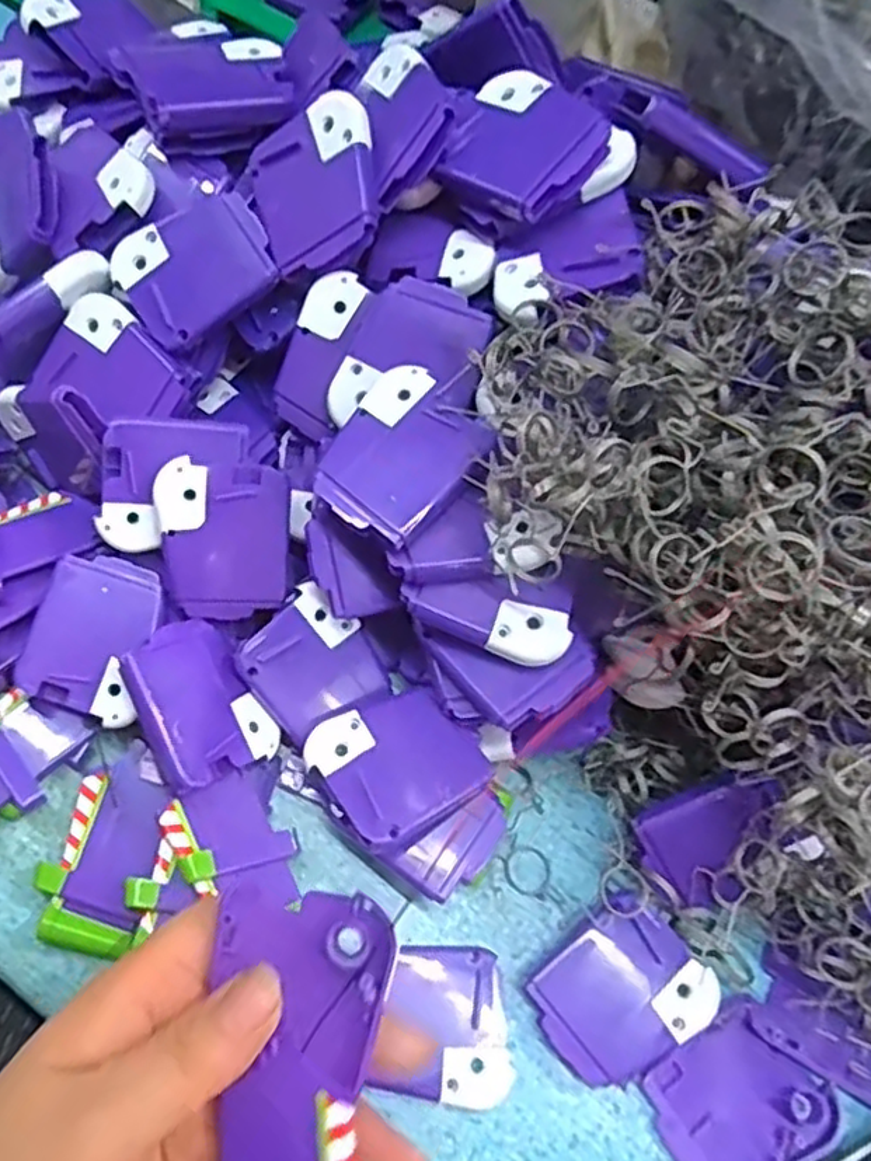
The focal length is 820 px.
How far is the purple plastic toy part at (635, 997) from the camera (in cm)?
30.9
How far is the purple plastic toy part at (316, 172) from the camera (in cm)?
32.4
